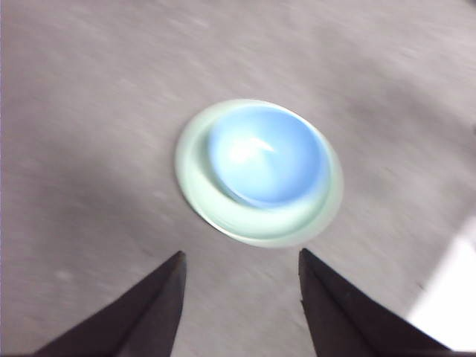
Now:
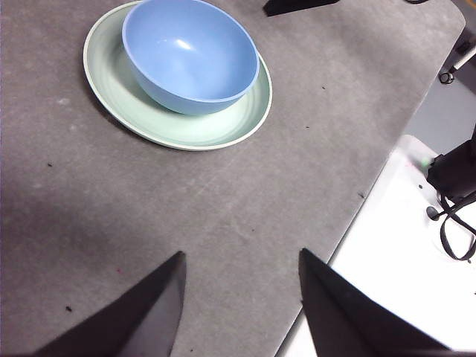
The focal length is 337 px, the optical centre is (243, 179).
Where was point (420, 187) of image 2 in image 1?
out of view
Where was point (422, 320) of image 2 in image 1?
out of view
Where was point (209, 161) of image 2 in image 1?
[279, 249]
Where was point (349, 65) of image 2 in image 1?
[418, 145]
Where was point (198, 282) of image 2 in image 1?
out of view
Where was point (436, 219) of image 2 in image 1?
out of view
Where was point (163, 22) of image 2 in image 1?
[248, 128]
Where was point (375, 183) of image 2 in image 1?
[438, 272]
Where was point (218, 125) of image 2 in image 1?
[289, 215]
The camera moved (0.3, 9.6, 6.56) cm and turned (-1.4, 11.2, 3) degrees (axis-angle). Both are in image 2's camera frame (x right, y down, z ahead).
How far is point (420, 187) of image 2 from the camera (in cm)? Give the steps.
Match in image 1: out of view, so can't triangulate
Estimated depth ≈ 45.5 cm
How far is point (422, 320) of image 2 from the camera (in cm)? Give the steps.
Match in image 1: out of view, so can't triangulate
Estimated depth ≈ 36.5 cm
